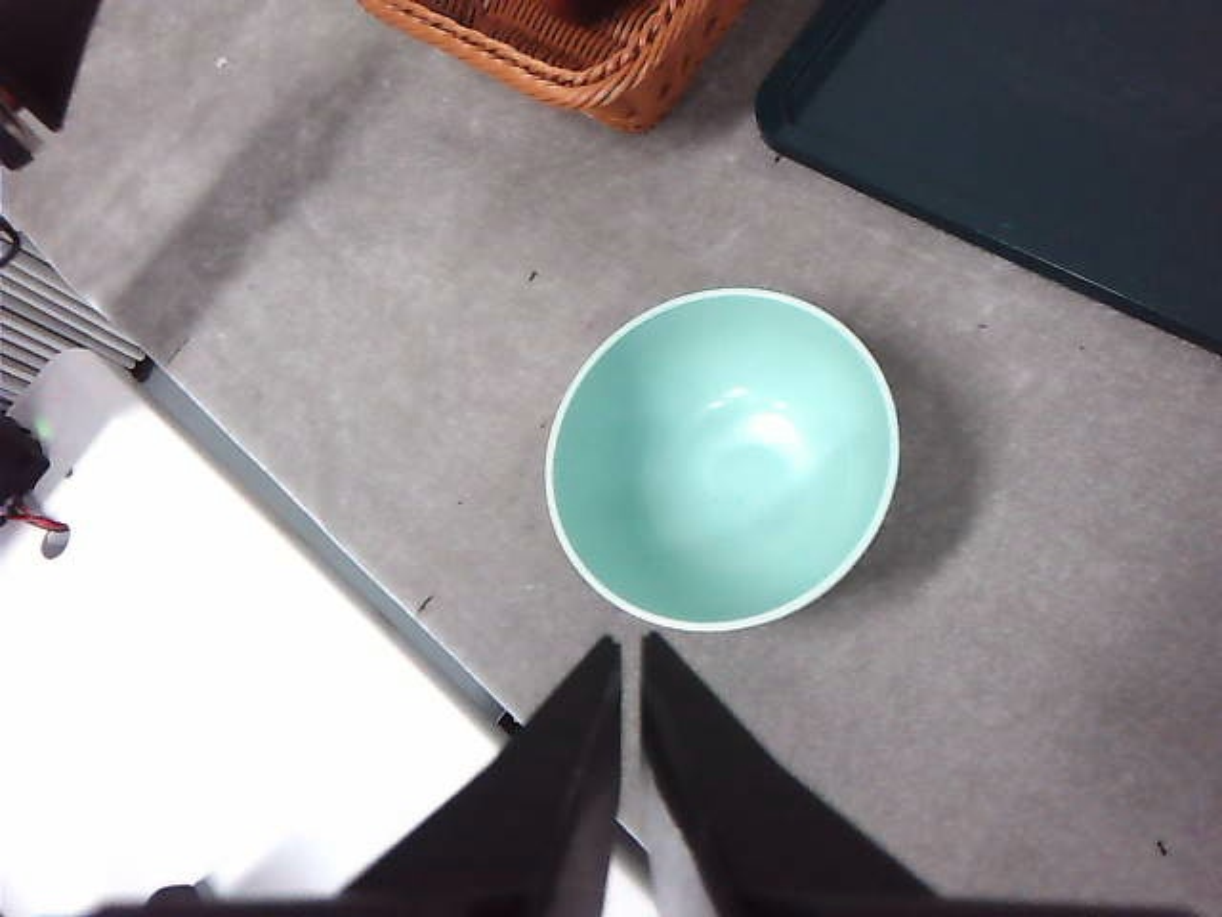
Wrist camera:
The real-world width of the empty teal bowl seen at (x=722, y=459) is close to 12.4 cm.
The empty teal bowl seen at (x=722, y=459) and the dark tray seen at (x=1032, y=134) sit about 17.5 cm from each other.
